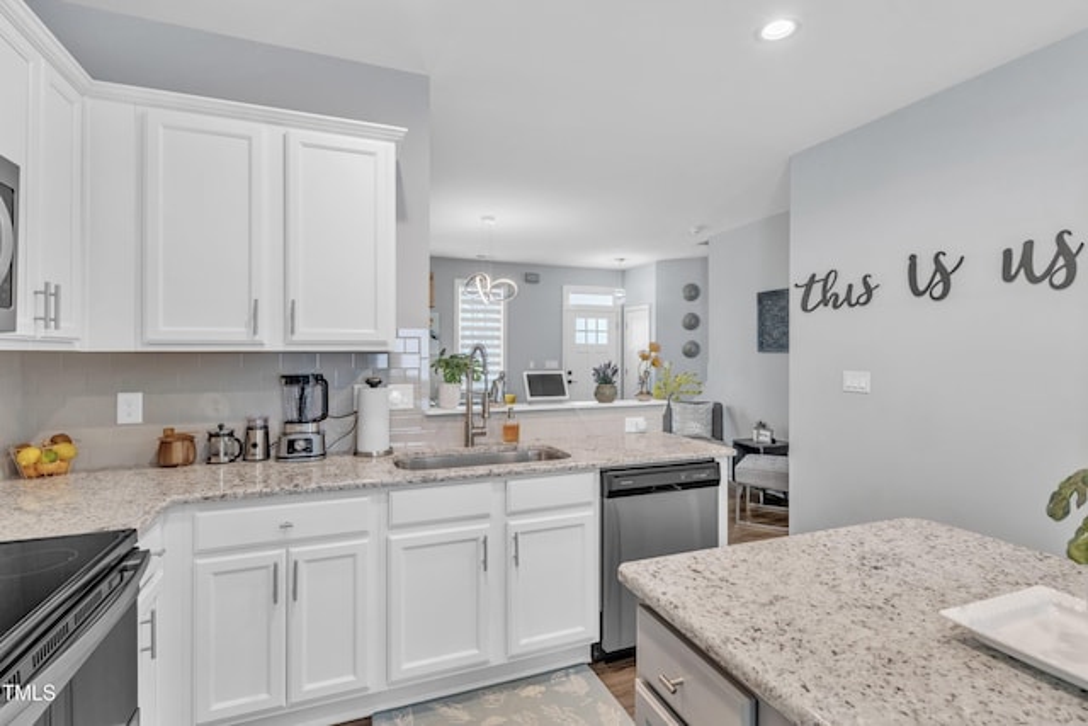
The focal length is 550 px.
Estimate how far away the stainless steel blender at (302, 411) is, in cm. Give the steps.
Edge pixels: (305, 373), (300, 460)
Physical span ≈ 37.9 cm
Span in pixels = √((305 − 300)² + (460 − 373)²) = 87 px
Distance from the camera = focal length × physical span ÷ span in pixels = 550 × 37.9 ÷ 87 = 239.6 cm
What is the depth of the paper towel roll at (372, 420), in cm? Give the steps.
Edge pixels: (372, 387), (372, 456)
Physical span ≈ 30.8 cm
Span in pixels = 456 − 387 = 69 px
Distance from the camera = focal length × physical span ÷ span in pixels = 550 × 30.8 ÷ 69 = 245.5 cm
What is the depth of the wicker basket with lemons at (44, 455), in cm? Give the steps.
Edge pixels: (14, 465), (77, 446)
Physical span ≈ 23.9 cm
Span in pixels = √((77 − 14)² + (465 − 446)²) = 66 px
Distance from the camera = focal length × physical span ÷ span in pixels = 550 × 23.9 ÷ 66 = 199.2 cm
